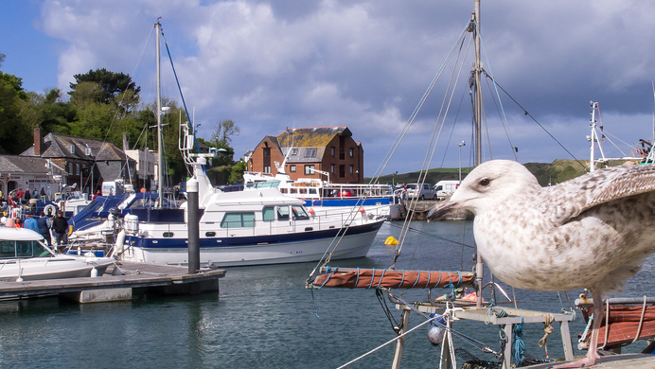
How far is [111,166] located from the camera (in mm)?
78047

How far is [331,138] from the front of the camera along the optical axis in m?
75.1

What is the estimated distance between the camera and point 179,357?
1469cm

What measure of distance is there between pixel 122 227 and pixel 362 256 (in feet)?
41.6

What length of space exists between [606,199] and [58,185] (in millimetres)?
74111

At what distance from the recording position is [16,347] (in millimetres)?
15511

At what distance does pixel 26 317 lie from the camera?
1883 centimetres

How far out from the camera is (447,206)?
3.60 meters

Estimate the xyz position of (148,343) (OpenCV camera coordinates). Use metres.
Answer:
(-4.47, 4.00, 15.82)

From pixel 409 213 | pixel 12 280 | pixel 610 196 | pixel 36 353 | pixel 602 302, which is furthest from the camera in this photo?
pixel 12 280

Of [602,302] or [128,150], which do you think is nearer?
[602,302]

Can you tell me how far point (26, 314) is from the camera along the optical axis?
19.2 m

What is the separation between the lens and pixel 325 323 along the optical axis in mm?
17625

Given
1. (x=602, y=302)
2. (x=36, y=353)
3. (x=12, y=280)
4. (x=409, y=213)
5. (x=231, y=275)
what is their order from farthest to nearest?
1. (x=231, y=275)
2. (x=12, y=280)
3. (x=36, y=353)
4. (x=409, y=213)
5. (x=602, y=302)

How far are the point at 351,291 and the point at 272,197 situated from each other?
991cm

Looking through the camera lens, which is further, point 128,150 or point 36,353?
point 128,150

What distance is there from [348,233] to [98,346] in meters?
18.1

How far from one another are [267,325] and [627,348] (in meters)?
9.44

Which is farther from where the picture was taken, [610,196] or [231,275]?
[231,275]

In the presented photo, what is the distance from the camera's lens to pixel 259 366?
1380 cm

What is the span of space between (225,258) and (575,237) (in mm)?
27873

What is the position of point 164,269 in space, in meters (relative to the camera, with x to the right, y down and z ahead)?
(-6.19, 3.23, 24.04)

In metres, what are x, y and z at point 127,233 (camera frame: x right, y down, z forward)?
(-9.34, 2.29, 29.68)
